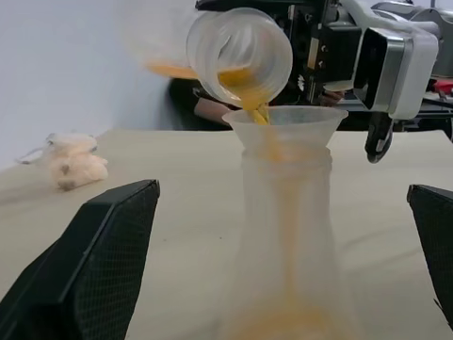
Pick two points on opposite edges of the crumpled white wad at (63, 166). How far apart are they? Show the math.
True span ≈ 9.0 cm
Edges: (53, 134), (71, 190)
Span in the image = √((71 − 53)² + (190 − 134)²) = 59 px
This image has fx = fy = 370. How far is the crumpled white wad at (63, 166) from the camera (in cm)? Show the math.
Depth = focal length × true span / span in the image = 370 × 9.0 / 59 = 56.4 cm
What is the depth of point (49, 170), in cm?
56.6
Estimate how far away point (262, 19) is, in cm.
18.2
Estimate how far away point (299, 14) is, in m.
0.20
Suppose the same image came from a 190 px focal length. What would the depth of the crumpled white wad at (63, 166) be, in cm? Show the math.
Depth = focal length × true span / span in the image = 190 × 9.0 / 59 = 29.0 cm
